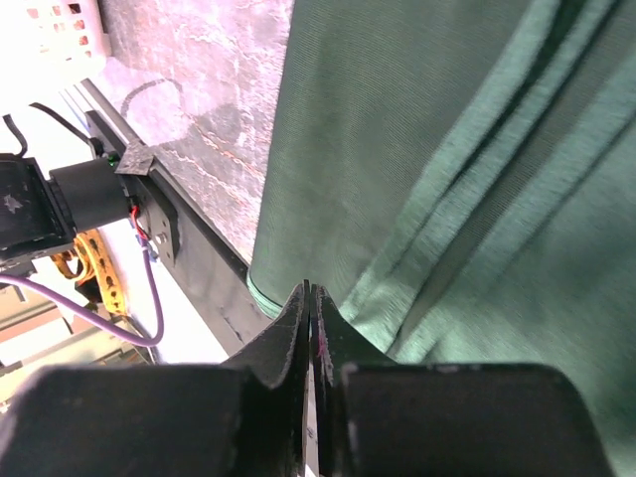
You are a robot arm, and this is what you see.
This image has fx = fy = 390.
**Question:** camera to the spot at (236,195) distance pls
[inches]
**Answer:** Approximately 9.1 in.

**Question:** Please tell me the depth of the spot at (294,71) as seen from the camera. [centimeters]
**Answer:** Around 13.0 cm.

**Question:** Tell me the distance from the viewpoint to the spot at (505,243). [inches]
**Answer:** Approximately 4.4 in.

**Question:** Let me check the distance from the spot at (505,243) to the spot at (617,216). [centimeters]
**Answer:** My estimate is 2.8 cm.

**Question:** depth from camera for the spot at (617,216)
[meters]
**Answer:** Looks like 0.087 m.

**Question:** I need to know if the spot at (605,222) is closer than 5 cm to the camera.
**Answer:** Nope

